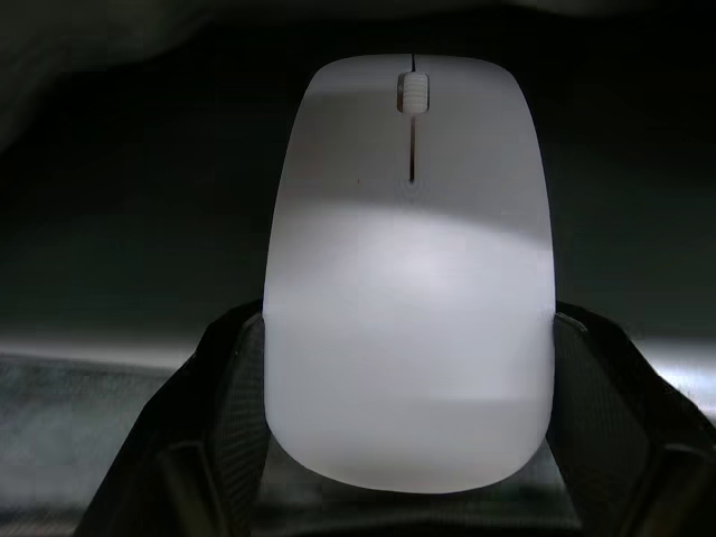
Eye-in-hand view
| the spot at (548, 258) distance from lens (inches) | 3 |
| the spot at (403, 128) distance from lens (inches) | 4 |
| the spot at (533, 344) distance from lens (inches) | 3 |
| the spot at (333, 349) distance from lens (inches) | 3 |
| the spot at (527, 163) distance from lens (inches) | 3 |
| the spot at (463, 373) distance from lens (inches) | 3 |
